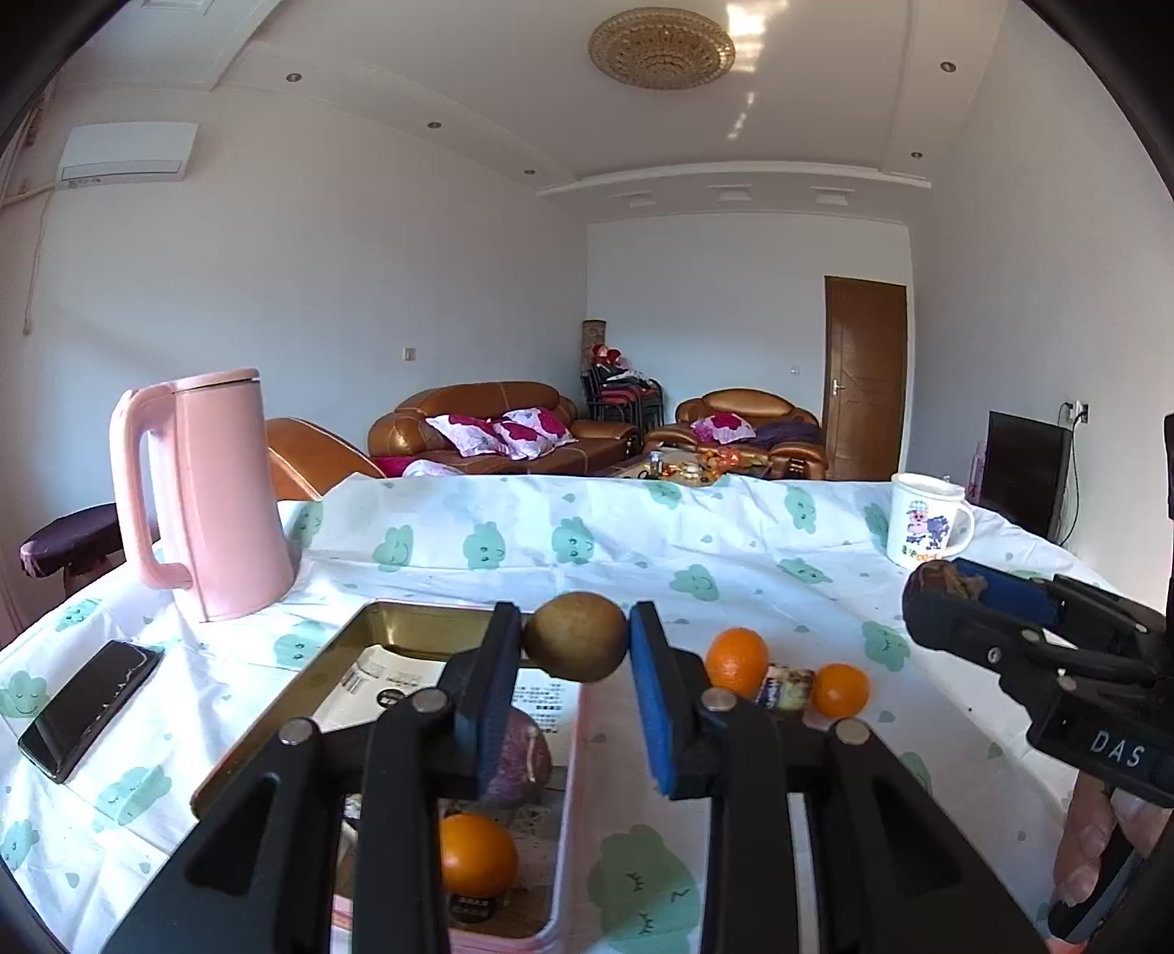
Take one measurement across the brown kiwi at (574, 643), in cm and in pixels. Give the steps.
Actual span ≈ 2.4 cm
Edge pixels: (568, 680), (583, 592)
Apparent span = √((583 − 568)² + (680 − 592)²) = 89 px
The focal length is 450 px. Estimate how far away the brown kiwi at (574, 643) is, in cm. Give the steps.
Depth = focal length × actual span ÷ apparent span = 450 × 2.4 ÷ 89 = 12.1 cm
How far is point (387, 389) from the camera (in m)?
2.716
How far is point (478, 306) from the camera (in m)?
3.326
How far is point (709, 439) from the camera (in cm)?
353.0
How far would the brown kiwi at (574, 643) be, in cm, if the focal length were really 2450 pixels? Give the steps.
Depth = focal length × actual span ÷ apparent span = 2450 × 2.4 ÷ 89 = 66.1 cm
